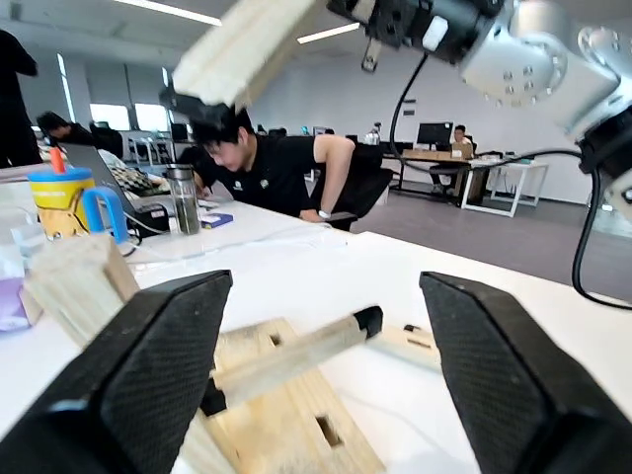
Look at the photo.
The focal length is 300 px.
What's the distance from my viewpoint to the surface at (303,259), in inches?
about 26.6 in
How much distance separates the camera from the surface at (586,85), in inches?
about 8.1 in
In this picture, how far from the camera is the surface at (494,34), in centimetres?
about 19.8 cm
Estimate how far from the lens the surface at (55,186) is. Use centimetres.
about 44.3 cm
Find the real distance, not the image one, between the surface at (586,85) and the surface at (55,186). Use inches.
about 24.7 in
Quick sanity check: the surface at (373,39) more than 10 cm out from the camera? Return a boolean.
true
